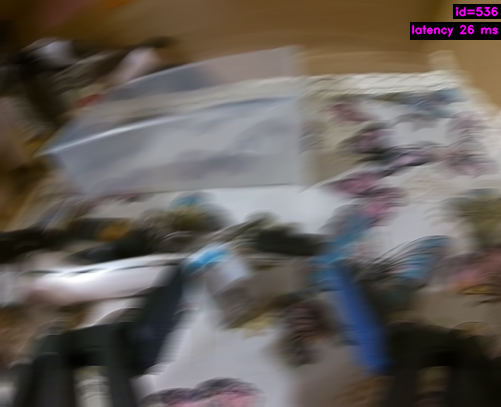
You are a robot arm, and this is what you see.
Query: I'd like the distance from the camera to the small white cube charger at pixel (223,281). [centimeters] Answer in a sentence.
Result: The small white cube charger at pixel (223,281) appears at a camera distance of 11.9 cm.
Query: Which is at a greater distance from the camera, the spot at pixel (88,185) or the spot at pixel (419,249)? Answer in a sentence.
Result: Of the spot at pixel (88,185) and the spot at pixel (419,249), the one farther from the camera is the spot at pixel (88,185).
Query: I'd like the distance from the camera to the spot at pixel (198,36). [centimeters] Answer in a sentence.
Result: The image puts the spot at pixel (198,36) at a depth of 35.4 cm.
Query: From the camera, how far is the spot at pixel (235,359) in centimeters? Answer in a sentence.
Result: Seen from the camera, the spot at pixel (235,359) lies at a depth of 12.1 cm.
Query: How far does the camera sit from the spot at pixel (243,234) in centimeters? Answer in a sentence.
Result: The image puts the spot at pixel (243,234) at a depth of 18.2 cm.
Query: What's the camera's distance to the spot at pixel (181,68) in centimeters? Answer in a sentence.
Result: The spot at pixel (181,68) lies at roughly 28.5 cm from the camera.
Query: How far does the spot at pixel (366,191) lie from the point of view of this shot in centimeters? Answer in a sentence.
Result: The spot at pixel (366,191) is at a depth of 18.5 cm.
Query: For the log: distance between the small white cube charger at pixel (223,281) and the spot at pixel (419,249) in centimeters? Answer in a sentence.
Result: The Euclidean distance from the small white cube charger at pixel (223,281) to the spot at pixel (419,249) measures 12.1 cm.
